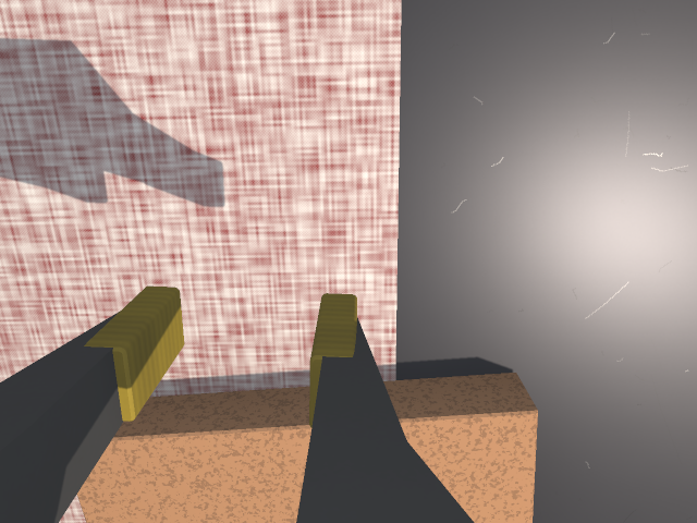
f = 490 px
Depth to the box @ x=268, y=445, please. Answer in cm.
approximately 16.6 cm
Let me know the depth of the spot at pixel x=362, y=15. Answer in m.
approximately 0.145 m
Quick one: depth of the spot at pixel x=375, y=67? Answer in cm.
approximately 14.9 cm
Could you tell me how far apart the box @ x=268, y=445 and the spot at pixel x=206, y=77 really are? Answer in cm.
approximately 12.0 cm
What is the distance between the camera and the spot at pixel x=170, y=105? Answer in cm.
approximately 15.4 cm
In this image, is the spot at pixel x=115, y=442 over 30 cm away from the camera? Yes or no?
no
